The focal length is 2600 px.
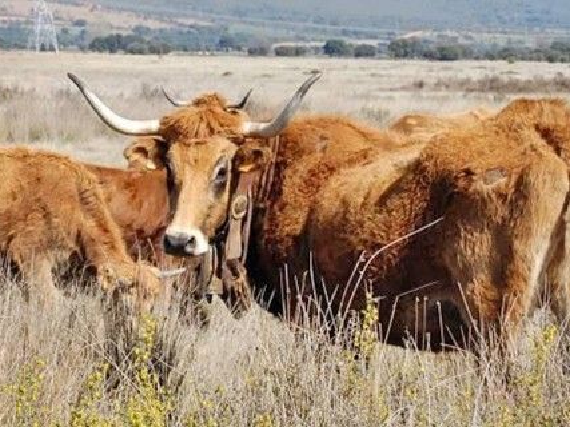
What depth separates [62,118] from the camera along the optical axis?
51306 mm

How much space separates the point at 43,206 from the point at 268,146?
6.53 m

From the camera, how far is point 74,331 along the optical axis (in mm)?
13710

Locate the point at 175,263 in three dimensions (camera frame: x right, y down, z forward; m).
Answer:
(-0.80, 0.37, 18.99)

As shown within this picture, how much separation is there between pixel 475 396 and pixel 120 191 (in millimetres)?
10860

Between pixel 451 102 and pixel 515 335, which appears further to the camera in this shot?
pixel 451 102

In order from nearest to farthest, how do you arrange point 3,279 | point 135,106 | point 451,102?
point 3,279
point 135,106
point 451,102

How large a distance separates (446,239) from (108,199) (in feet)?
30.4

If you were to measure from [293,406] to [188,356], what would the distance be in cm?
273

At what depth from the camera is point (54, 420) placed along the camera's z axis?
10.8 metres

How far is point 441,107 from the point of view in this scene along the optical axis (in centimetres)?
7125

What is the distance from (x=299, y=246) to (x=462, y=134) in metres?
1.51

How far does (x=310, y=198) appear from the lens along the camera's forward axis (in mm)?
13922

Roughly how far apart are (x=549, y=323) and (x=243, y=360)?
188cm

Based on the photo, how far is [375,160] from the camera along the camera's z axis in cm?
1377

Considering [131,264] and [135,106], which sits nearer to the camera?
[131,264]

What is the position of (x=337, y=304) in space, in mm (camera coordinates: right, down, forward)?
(271, 476, 13497)

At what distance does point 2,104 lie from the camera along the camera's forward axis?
57.2 m

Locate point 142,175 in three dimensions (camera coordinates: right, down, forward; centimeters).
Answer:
(-116, -31, 2113)

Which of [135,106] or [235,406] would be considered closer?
[235,406]

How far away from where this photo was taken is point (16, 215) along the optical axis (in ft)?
66.9

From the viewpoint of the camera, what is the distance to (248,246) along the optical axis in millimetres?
14483

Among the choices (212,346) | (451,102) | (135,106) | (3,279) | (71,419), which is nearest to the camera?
(71,419)
